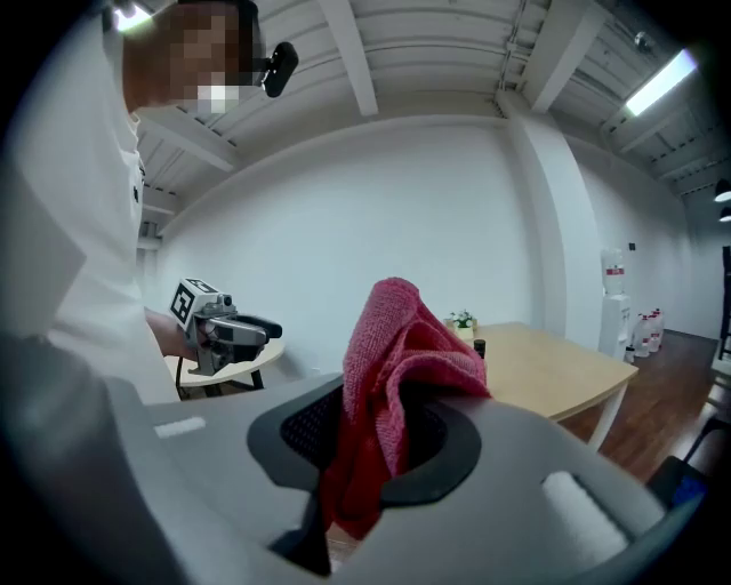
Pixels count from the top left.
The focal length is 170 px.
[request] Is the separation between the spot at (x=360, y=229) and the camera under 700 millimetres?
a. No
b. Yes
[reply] a
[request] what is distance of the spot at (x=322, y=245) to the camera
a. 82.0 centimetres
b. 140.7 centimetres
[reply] b
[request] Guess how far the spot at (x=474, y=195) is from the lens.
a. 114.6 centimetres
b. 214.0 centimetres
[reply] a
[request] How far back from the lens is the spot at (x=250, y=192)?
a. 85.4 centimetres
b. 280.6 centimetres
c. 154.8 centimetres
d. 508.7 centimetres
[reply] c
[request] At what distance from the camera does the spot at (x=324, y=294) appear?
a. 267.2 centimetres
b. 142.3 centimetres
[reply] b
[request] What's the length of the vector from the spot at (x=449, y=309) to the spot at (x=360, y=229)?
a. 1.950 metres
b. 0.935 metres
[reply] b
